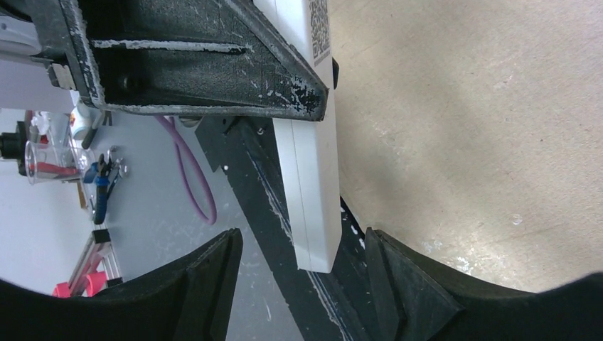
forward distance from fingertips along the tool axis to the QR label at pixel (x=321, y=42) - 4 centimetres.
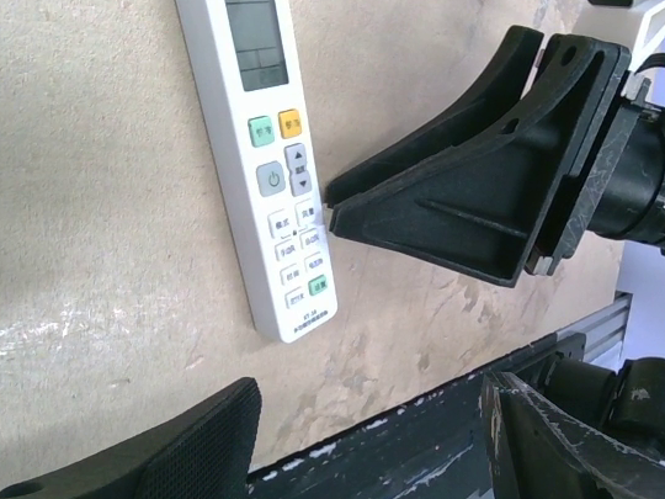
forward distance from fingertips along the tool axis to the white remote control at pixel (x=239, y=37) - 10 centimetres.
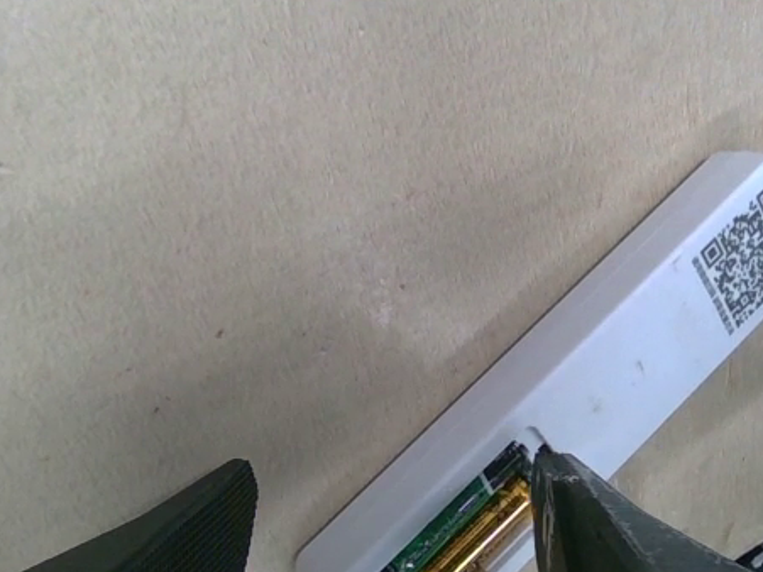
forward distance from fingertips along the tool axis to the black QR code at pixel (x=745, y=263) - 5 centimetres.
